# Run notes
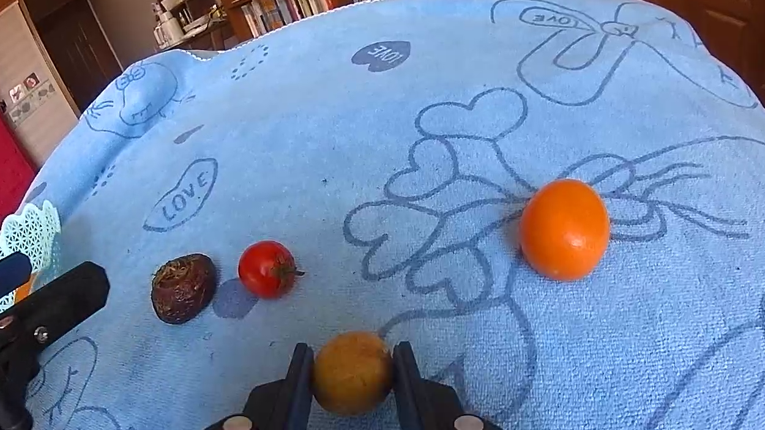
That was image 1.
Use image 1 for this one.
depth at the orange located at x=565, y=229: 5 inches
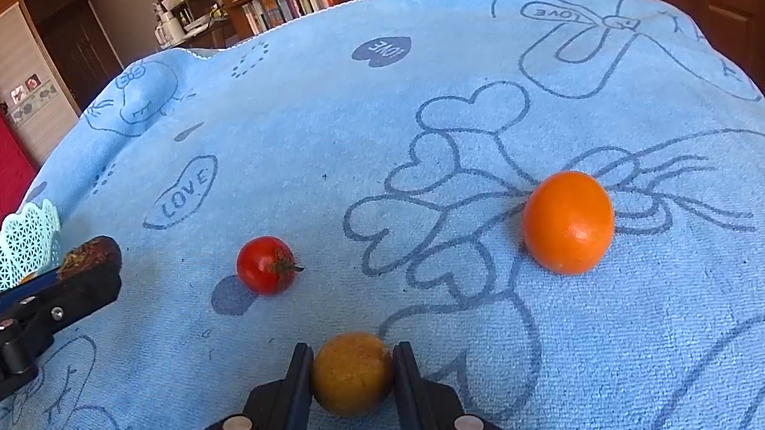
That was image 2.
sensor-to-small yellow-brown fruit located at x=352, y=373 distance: 4 inches
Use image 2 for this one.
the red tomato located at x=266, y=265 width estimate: 1 inch
